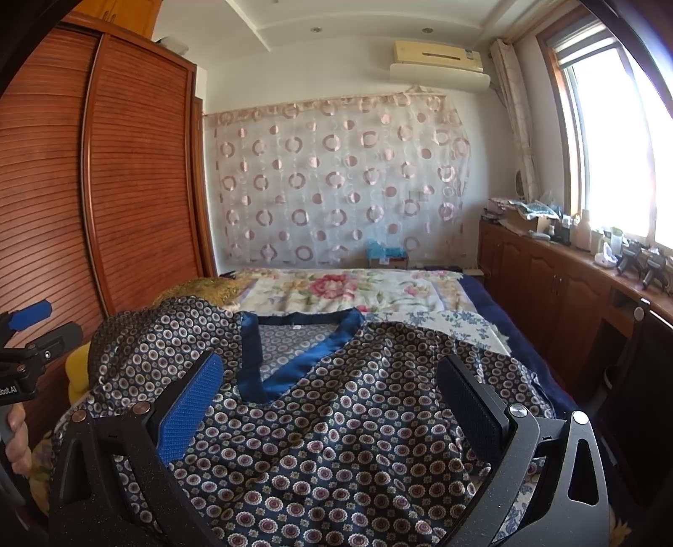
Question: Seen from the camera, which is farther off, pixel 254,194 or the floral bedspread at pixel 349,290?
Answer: pixel 254,194

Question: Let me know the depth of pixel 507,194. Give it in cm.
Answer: 182.3

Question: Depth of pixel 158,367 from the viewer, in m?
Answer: 0.319

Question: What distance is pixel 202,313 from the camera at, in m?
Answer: 0.431

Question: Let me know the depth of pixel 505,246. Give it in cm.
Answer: 154.6

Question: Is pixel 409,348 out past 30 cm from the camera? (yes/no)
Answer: yes

